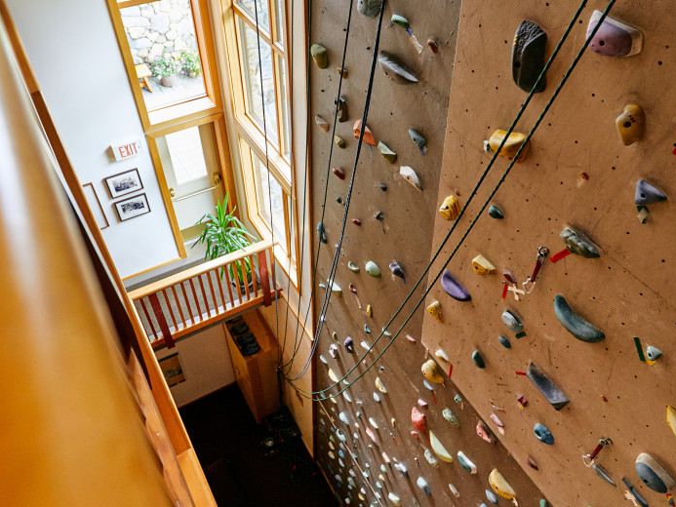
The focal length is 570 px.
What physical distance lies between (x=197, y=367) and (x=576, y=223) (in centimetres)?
627

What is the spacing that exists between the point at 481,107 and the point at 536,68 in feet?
0.98

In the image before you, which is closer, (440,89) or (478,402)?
(440,89)

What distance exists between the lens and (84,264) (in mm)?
1297

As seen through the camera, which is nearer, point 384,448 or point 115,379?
point 115,379

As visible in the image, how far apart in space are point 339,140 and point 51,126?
1437mm

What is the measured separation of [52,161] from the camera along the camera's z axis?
5.24 feet

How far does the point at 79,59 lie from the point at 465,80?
12.9 feet

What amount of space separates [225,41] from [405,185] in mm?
2920

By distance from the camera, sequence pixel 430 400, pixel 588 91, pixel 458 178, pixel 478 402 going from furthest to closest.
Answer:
pixel 430 400 > pixel 478 402 > pixel 458 178 > pixel 588 91

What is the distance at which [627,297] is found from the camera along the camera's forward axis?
5.31 feet

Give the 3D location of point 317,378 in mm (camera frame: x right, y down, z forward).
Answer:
(-192, 1169, 5282)

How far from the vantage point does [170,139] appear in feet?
18.5

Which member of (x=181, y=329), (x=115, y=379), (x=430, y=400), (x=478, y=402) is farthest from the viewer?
(x=181, y=329)

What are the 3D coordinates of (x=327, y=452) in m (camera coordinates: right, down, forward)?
(-0.12, 2.12, 6.03)

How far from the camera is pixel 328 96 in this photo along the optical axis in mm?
2966

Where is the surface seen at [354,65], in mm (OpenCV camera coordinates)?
(75, -856, 2588)

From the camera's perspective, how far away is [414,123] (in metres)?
2.32

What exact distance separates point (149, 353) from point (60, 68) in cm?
283

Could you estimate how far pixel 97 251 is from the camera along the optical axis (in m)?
2.07

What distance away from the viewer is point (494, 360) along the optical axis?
2328 millimetres

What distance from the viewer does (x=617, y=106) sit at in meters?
1.39

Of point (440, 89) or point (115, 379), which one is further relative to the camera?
point (440, 89)
